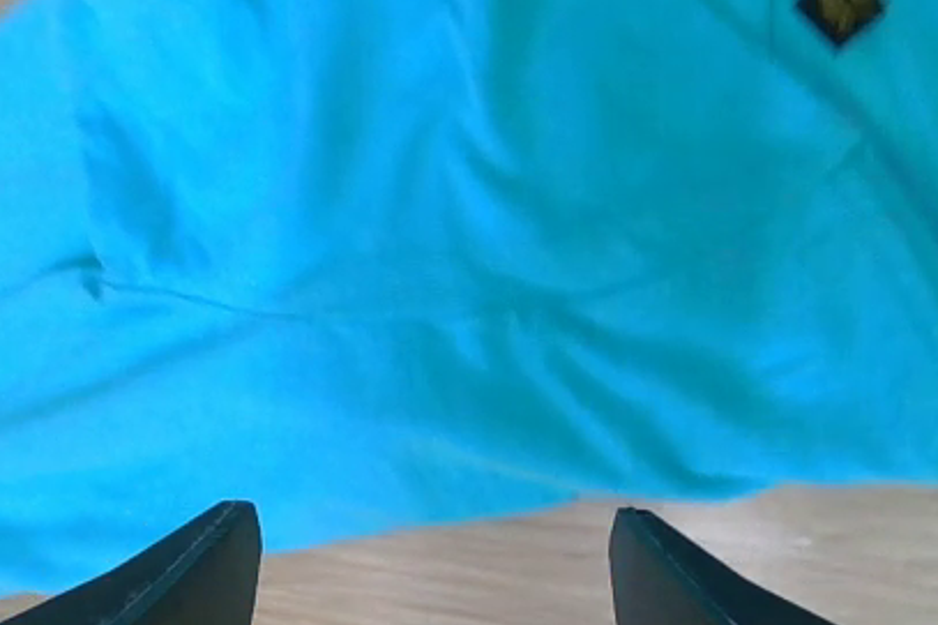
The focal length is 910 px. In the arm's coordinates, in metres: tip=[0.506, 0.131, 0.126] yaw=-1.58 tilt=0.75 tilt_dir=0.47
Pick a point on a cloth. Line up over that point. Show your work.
Cloth: pixel (379, 197)
Spot straight below the gripper: (573, 415)
Gap right in the image ≈ -0.057 m
Gap up in the image ≈ 0.053 m
Image right, in the arm's axes = (cos(yaw), sin(yaw)) = (cos(-1.58), sin(-1.58)) = (-0.009, -1.000)
Image up, in the arm's axes = (-sin(yaw), cos(yaw)) = (1.000, -0.009)
Move = gap right · image right + gap up · image up = -0.057 · (-0.009, -1.000) + 0.053 · (1.000, -0.009) = (0.054, 0.057) m
Target = tip + move = (0.506, 0.131) + (0.054, 0.057) = (0.560, 0.188) m
Distance to move = √(0.054² + 0.057²) = 0.079 m
Lined up already (within 0.02 m)? 0.079 ≥ 0.02, so no
